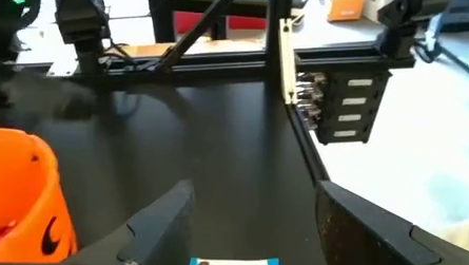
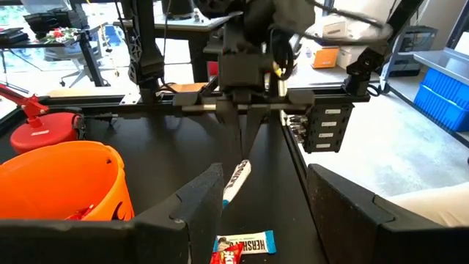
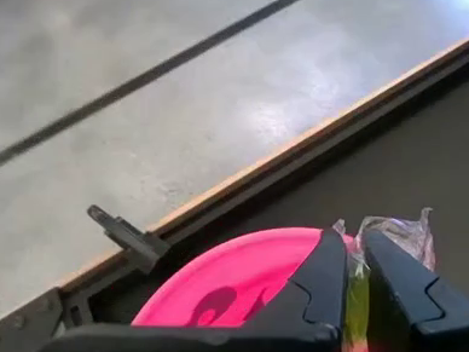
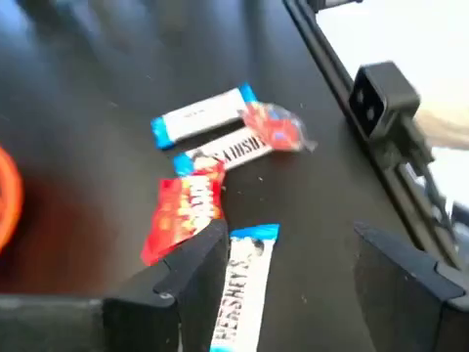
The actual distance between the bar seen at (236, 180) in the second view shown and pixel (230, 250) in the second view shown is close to 4.7 inches.
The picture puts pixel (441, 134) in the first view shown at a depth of 74.3 inches.
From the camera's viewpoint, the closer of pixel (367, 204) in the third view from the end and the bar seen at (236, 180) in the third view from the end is pixel (367, 204) in the third view from the end.
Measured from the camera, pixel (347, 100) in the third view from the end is 27.0 inches away.
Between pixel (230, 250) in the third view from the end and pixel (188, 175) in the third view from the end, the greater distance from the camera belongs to pixel (188, 175) in the third view from the end.
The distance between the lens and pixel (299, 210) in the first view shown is 16.5 inches.
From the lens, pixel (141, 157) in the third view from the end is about 20.4 inches away.
